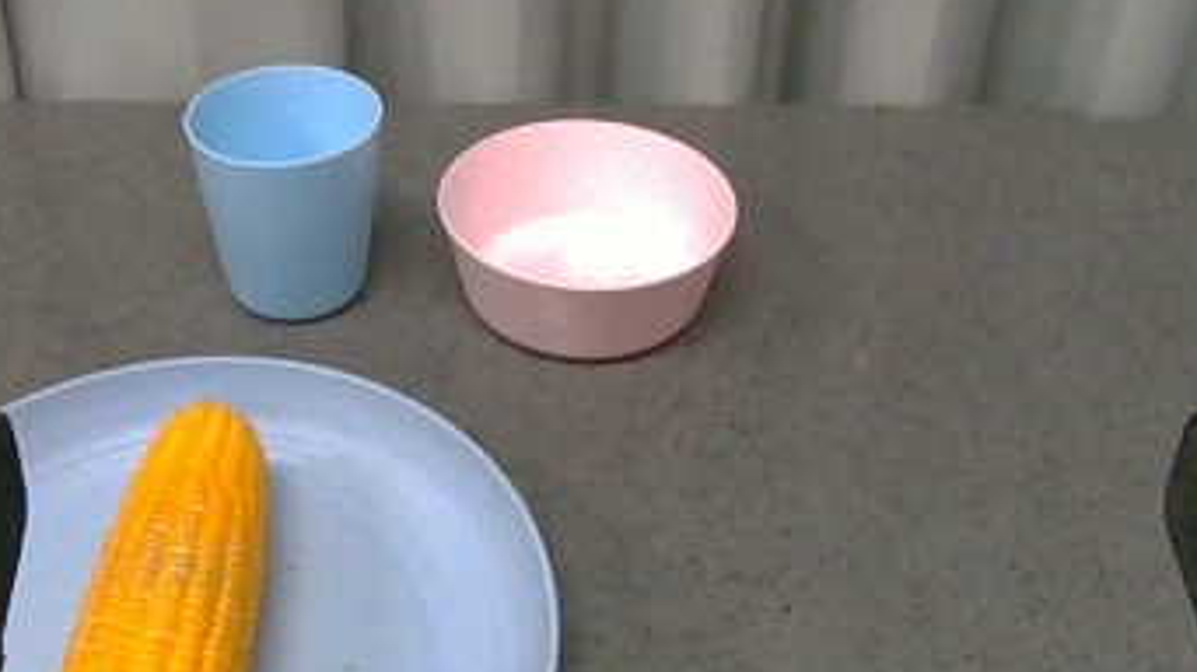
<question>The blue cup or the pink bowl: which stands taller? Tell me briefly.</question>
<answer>It's the blue cup.</answer>
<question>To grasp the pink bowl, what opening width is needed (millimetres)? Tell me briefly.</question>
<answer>Maybe 111 millimetres.</answer>
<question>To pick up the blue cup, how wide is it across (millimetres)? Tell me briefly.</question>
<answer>Somewhere near 64 millimetres.</answer>
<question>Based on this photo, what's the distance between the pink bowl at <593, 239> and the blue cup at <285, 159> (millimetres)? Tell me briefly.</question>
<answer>Roughly 137 millimetres in a straight line.</answer>
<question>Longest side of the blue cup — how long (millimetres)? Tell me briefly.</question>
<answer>103 millimetres or so.</answer>
